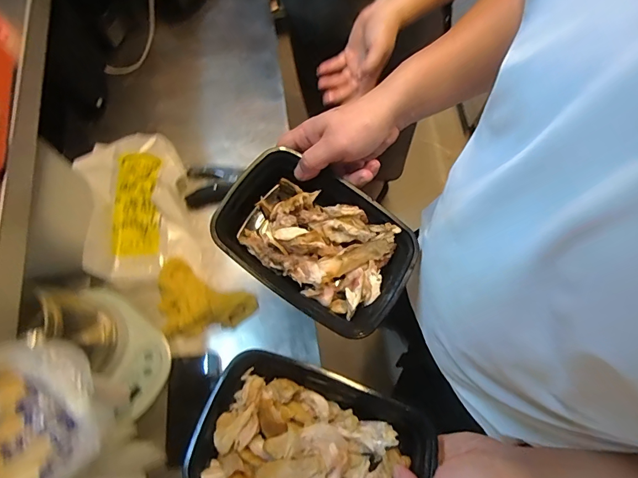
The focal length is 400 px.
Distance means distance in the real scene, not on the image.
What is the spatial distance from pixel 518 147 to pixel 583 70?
2.48 inches

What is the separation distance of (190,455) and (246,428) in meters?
0.053

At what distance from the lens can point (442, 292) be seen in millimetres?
381

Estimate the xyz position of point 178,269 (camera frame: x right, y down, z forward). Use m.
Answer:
(-0.237, 0.052, 0.676)

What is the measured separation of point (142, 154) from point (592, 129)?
72.7 cm

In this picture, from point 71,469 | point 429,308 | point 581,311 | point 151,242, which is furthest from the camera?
point 151,242

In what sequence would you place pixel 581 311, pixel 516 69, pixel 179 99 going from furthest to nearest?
pixel 179 99 → pixel 516 69 → pixel 581 311

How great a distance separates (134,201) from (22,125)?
244mm

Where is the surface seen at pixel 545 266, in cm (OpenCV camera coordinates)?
(14.0, 1.7, 25.2)

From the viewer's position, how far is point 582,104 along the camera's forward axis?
0.695 ft

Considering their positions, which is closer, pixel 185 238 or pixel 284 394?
pixel 284 394

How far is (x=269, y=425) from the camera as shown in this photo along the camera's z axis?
0.370 meters

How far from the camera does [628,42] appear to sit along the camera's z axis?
189 mm

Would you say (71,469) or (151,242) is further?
(151,242)

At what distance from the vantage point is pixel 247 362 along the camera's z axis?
400 mm

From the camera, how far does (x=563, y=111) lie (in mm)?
226

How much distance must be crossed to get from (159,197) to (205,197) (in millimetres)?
78

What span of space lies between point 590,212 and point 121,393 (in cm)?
62.0

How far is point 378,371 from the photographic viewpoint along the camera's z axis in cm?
78.5

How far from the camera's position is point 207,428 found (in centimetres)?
38.1

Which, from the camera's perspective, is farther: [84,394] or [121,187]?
[121,187]

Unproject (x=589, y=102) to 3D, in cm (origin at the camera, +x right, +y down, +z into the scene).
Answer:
(13.7, -6.9, 20.7)

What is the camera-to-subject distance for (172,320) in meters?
0.640
